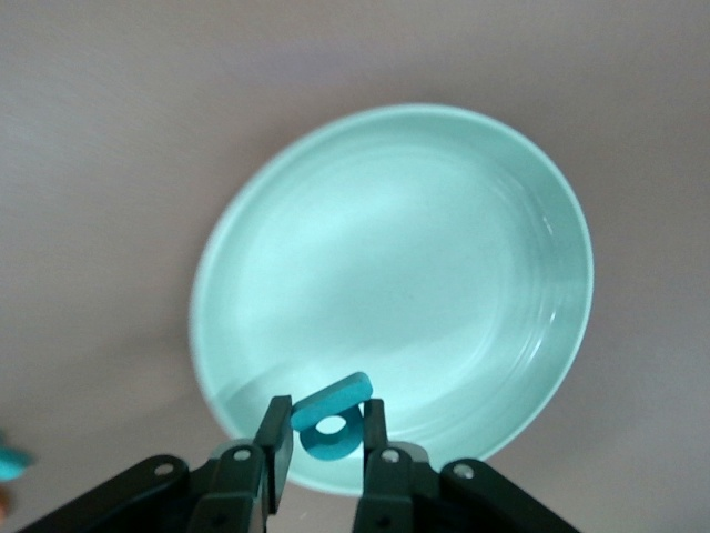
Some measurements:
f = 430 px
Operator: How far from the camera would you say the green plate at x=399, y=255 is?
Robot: 216 millimetres
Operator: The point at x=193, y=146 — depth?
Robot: 185 millimetres
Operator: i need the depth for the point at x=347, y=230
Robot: 206 millimetres
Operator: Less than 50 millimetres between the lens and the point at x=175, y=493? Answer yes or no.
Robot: no
